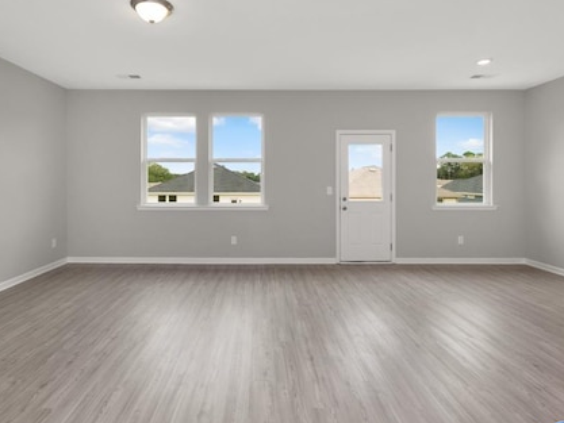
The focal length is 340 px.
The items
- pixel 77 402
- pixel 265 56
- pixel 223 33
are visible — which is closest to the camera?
pixel 77 402

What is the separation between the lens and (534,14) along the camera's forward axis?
307cm

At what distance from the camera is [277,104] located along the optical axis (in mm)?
5425

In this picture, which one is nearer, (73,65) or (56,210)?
(73,65)

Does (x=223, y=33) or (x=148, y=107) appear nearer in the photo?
(x=223, y=33)

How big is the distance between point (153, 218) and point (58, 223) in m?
1.44

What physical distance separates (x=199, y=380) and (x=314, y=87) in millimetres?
4365

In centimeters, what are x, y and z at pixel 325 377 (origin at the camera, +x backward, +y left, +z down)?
(-245, -28, 111)

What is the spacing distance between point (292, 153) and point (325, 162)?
1.81 feet

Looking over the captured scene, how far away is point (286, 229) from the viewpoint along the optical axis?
18.4 feet

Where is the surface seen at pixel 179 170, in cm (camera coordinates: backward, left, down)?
(-548, 173, -69)

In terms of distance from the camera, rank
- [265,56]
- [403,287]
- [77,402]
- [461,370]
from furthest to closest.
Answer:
1. [403,287]
2. [265,56]
3. [461,370]
4. [77,402]

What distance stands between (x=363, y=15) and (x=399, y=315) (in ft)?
9.48

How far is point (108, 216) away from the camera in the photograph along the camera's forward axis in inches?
210

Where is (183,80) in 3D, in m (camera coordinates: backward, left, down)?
(-4.72, 1.46, -1.93)

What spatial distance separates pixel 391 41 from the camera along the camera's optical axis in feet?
11.7

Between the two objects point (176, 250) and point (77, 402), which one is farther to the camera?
point (176, 250)

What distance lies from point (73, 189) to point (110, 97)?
161cm

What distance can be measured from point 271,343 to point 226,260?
2.78 metres

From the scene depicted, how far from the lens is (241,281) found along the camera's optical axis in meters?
4.60

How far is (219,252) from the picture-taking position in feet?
18.2

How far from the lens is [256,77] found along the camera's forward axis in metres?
4.68

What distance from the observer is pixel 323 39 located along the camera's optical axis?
136 inches
